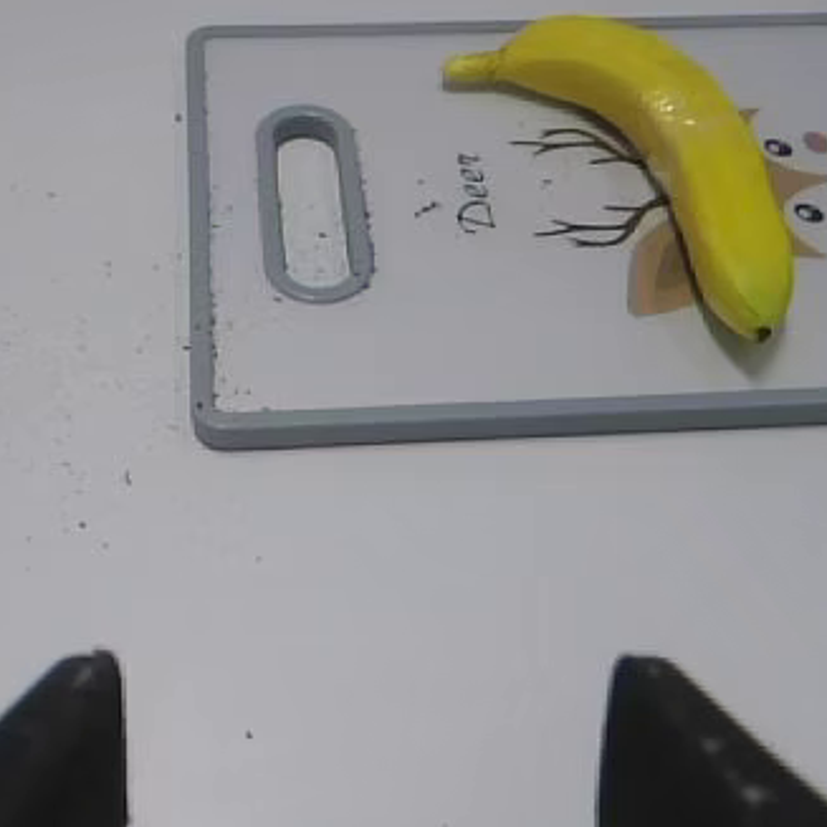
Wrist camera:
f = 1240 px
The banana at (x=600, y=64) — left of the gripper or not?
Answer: nope
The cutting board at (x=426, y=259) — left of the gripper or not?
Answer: nope
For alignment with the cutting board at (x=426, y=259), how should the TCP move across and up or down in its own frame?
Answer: right: 28 mm, down: 33 mm
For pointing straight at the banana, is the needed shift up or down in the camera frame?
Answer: up
